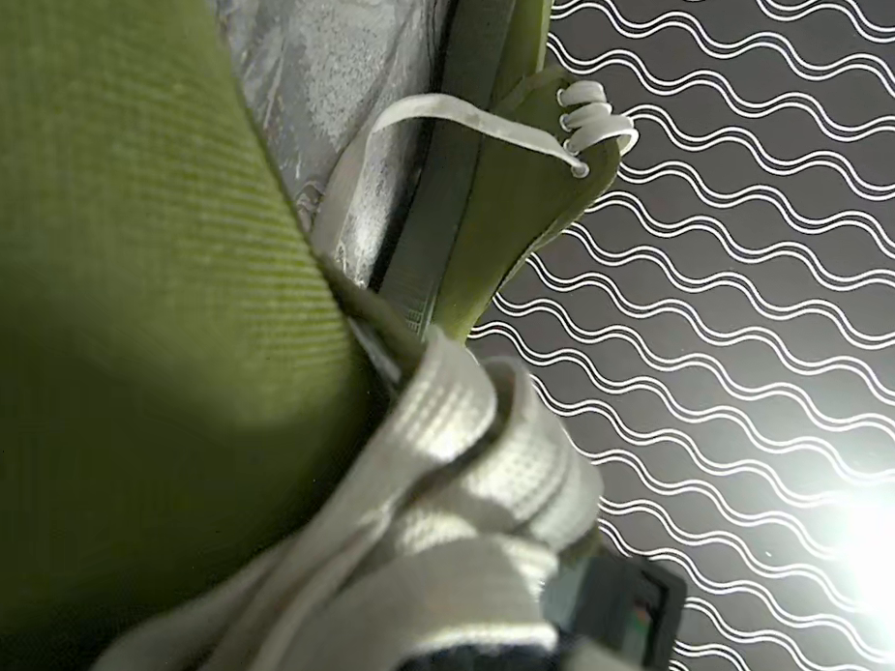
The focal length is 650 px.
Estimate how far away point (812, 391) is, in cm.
63.0
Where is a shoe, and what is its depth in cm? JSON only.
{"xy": [521, 162], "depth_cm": 29.8}
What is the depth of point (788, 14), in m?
0.583
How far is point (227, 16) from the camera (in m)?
0.140
